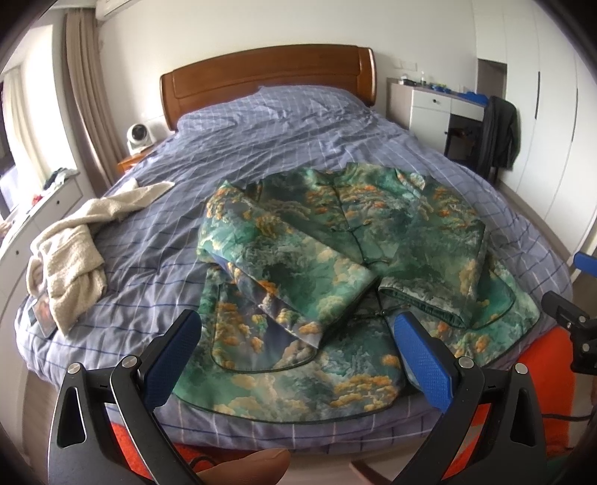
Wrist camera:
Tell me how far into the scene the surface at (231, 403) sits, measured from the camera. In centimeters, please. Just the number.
20.7
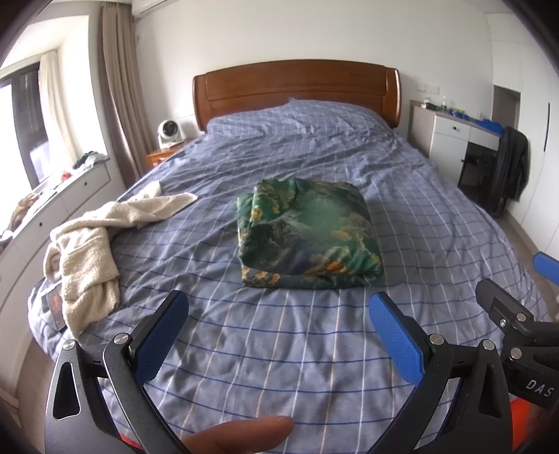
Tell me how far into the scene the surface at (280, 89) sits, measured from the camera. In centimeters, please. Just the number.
151.9
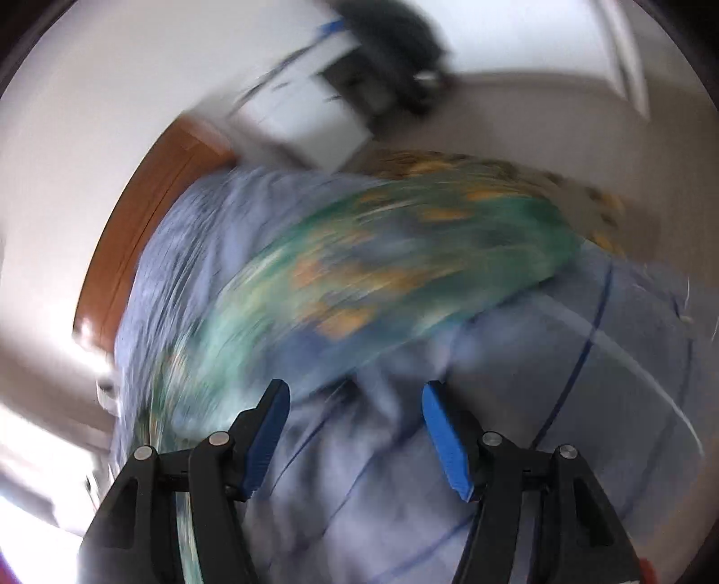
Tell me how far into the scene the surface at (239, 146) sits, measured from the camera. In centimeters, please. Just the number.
150.4
